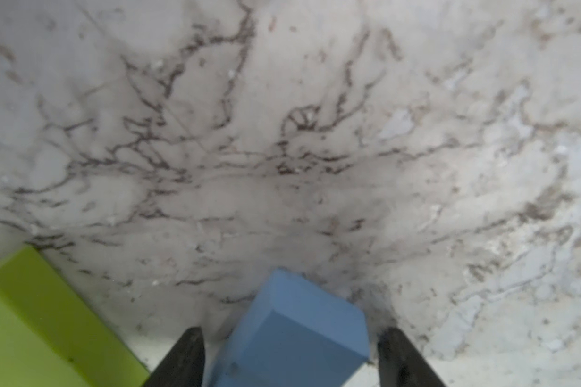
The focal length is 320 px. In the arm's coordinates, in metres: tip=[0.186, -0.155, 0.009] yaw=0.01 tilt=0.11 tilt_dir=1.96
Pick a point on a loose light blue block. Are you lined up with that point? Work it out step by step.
Loose light blue block: pixel (288, 343)
Where the gripper would land: (290, 341)
Offset right in the picture ≈ 0.000 m
Offset up in the picture ≈ 0.014 m
Picture right, in the arm's axes = (cos(yaw), sin(yaw)) = (cos(0.01), sin(0.01)) = (1.000, 0.010)
Picture up, in the arm's axes = (-sin(yaw), cos(yaw)) = (-0.010, 1.000)
Move = offset right × picture right + offset up × picture up = 0.000 × (1.000, 0.010) + 0.014 × (-0.010, 1.000) = (0.000, 0.014) m
Target = tip + move = (0.186, -0.155) + (0.000, 0.014) = (0.186, -0.141) m
Length of the move = √(0.000² + 0.014²) = 0.014 m
Lined up (within 0.02 m)? 0.014 < 0.02, so yes
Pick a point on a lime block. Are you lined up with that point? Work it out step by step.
Lime block: pixel (28, 339)
Where the gripper would land: (290, 341)
Offset right in the picture ≈ -0.070 m
Offset up in the picture ≈ 0.010 m
Picture right, in the arm's axes = (cos(yaw), sin(yaw)) = (cos(0.01), sin(0.01)) = (1.000, 0.010)
Picture up, in the arm's axes = (-sin(yaw), cos(yaw)) = (-0.010, 1.000)
Move = offset right × picture right + offset up × picture up = -0.070 × (1.000, 0.010) + 0.010 × (-0.010, 1.000) = (-0.070, 0.009) m
Target = tip + move = (0.186, -0.155) + (-0.070, 0.009) = (0.116, -0.146) m
Length of the move = √((-0.070)² + 0.009²) = 0.071 m
Lined up (within 0.02 m)? 0.071 ≥ 0.02, so no
